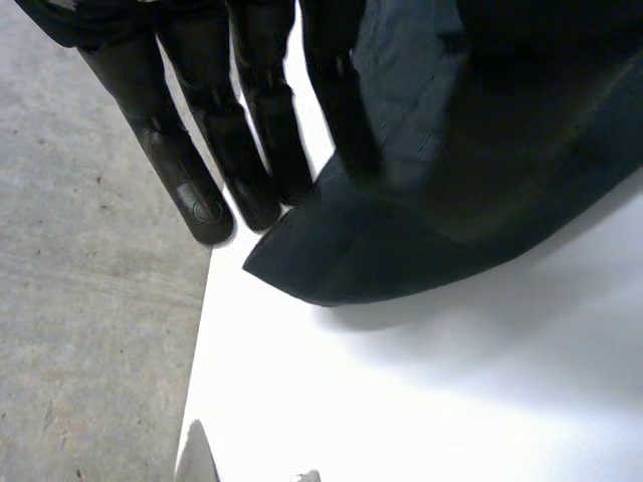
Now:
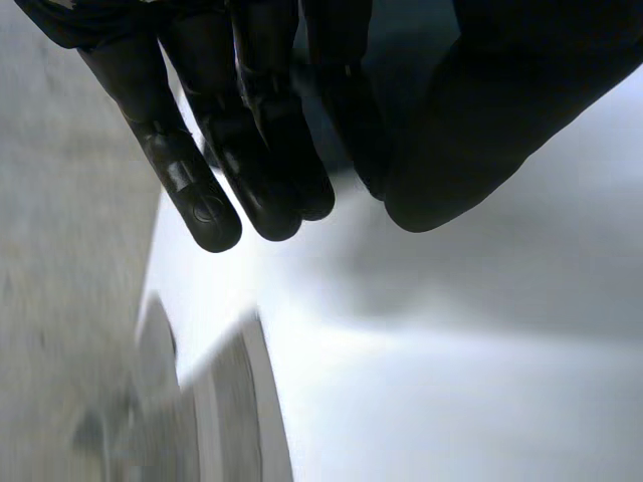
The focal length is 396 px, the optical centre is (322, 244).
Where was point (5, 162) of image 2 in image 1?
[58, 286]
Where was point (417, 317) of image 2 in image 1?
out of view
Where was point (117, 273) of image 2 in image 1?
[158, 393]
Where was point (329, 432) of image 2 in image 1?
out of view
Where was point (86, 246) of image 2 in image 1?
[129, 366]
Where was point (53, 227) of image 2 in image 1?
[98, 348]
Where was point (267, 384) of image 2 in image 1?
out of view
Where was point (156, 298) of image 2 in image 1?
[198, 424]
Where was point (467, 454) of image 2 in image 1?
out of view
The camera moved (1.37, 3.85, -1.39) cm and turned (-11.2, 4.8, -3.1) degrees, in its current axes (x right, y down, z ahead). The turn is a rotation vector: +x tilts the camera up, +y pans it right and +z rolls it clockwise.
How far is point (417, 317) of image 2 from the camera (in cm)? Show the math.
In image 1: out of view, so can't triangulate
Depth ≈ 15.2 cm
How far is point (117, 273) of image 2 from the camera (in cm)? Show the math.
In image 1: (158, 393)
Lens distortion: small
With the camera's turn undone = (158, 393) rotated by (11.2, -4.8, 3.1) degrees = (121, 304)
Parallax in y = 304 − 273 = 31 px
Pixels from centre = 304 − 244 = 60 px
Depth = (focal length × move down − pixels from centre × move ahead) ÷ parallax = (396 × 3.85 − 60 × (-1.39)) ÷ 31 = (1524.6 − (-83.4)) ÷ 31 = 1608 ÷ 31 = 51.9 cm
